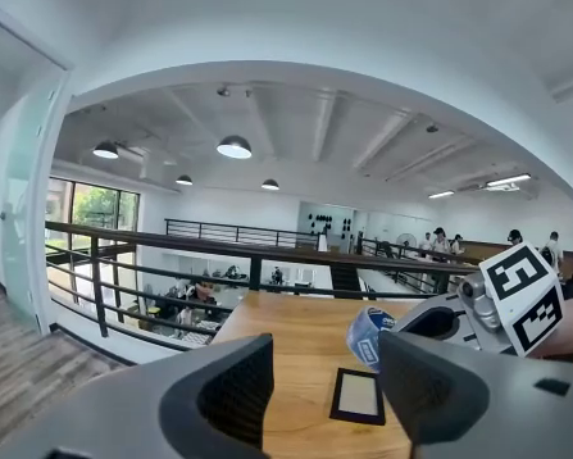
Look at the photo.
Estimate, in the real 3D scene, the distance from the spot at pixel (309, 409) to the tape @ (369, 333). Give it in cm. 26.7 cm
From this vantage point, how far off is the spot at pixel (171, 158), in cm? 491.1 cm
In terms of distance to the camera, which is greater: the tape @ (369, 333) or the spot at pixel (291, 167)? the spot at pixel (291, 167)
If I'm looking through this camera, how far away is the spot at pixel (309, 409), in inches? 11.7 in
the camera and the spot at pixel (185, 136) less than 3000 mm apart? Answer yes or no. no
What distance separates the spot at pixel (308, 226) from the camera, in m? 6.435 m
